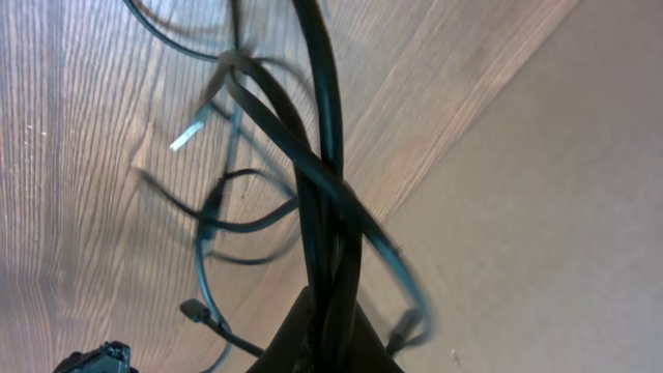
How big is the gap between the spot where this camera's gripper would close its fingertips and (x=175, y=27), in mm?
274

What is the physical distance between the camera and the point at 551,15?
36.9 cm

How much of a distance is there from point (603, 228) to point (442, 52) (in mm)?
241

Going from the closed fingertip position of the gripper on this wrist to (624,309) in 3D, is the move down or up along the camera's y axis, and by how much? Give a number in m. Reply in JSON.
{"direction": "down", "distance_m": 0.080}

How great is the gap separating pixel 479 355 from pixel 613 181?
252 millimetres

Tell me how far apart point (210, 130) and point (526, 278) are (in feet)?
1.269

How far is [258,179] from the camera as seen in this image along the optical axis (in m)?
0.422

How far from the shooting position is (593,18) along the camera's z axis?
1.171ft

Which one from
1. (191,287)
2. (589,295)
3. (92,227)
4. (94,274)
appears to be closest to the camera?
(589,295)

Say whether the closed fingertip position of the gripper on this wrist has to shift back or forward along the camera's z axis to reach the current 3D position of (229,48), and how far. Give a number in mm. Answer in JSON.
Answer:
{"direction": "forward", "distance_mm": 202}

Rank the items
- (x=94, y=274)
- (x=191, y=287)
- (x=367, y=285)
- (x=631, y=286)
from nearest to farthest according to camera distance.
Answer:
(x=631, y=286)
(x=94, y=274)
(x=191, y=287)
(x=367, y=285)

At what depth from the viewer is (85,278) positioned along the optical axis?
0.463 meters

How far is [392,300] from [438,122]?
0.294 metres

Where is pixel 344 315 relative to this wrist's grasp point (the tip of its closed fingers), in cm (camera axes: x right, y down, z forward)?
(0.3, -0.6, -2.3)

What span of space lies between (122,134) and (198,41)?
12.2 centimetres

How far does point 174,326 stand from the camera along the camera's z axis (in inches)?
24.98

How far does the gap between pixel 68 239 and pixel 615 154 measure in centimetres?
61.1

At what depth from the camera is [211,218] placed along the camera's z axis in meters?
0.448

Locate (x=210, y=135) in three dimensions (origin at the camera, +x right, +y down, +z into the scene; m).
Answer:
(-0.129, -0.055, 0.356)

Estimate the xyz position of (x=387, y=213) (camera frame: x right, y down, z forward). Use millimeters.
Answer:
(92, 45, 561)

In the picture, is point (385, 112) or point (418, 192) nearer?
point (385, 112)

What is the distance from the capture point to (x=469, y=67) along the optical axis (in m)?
0.390

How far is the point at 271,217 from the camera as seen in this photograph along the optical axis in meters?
0.481

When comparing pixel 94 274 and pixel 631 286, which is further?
pixel 94 274

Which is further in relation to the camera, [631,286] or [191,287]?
[191,287]

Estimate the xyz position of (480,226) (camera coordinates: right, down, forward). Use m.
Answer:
(0.191, 0.051, 0.435)

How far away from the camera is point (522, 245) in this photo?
38.9 cm
